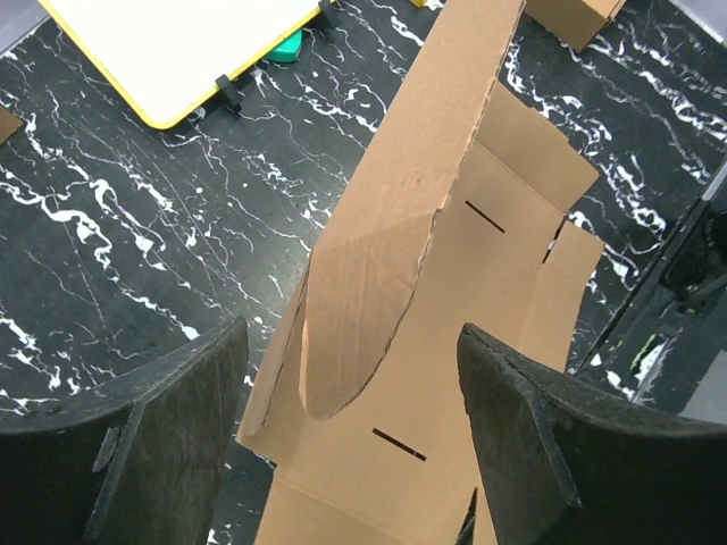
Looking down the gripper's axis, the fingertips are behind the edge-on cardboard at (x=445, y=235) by 9 inches.
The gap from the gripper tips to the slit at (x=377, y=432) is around 10 inches.
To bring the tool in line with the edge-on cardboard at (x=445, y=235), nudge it right.
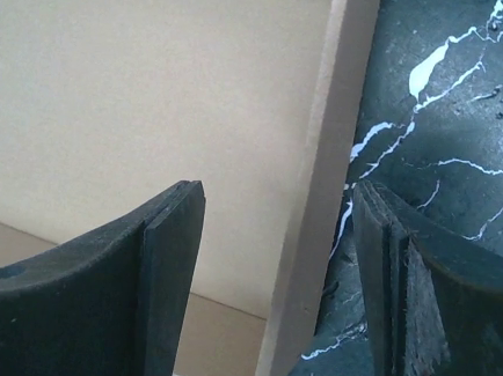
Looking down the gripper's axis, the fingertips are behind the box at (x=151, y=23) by 5 inches.
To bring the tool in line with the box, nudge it left.
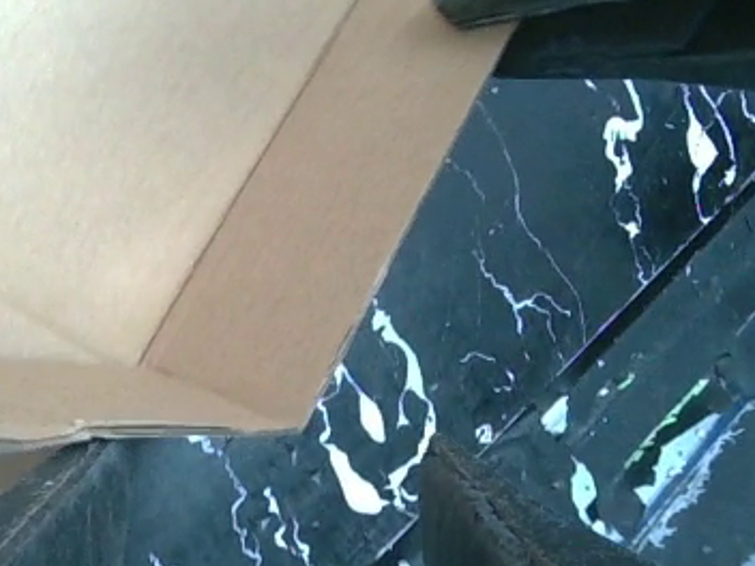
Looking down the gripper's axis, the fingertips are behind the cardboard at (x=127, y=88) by 3 inches.
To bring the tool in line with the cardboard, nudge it left.
